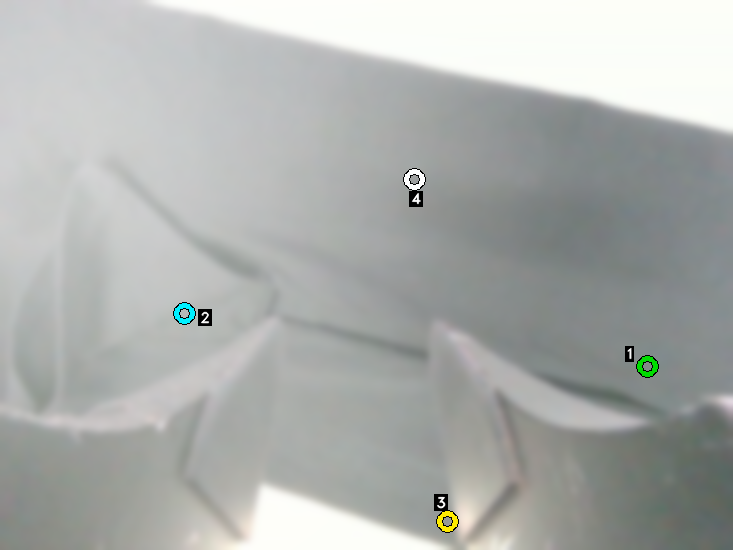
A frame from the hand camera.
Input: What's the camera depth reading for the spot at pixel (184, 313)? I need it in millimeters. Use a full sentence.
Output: The camera's distance to the spot at pixel (184, 313) comes out to 263 millimetres.
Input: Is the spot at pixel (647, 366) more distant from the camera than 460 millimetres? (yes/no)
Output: No
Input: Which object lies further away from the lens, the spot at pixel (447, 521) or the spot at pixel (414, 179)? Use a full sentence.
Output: Between the spot at pixel (447, 521) and the spot at pixel (414, 179), the object deeper in the scene is the spot at pixel (447, 521).
